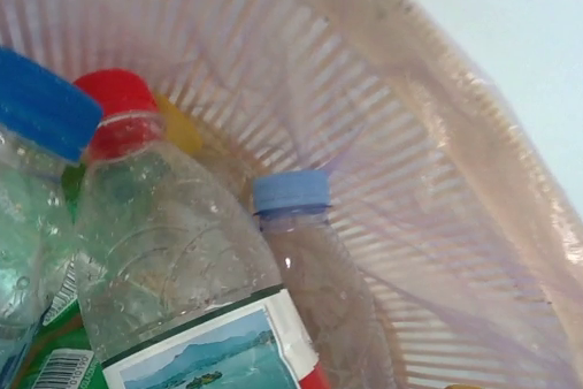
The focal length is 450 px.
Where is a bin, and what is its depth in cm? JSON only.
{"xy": [317, 66], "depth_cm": 14.7}
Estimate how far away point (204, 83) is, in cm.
17.5
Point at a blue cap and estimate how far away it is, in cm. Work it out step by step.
Location: (297, 189)
Edges: (253, 194), (328, 187)
Apparent span = sqrt((328 - 253)^2 + (194 - 187)^2) = 75 px
Physical span ≈ 3.1 cm
Depth = focal length * physical span / apparent span = 450 * 3.1 / 75 = 18.6 cm
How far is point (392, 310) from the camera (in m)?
0.206
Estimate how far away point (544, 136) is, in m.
0.418
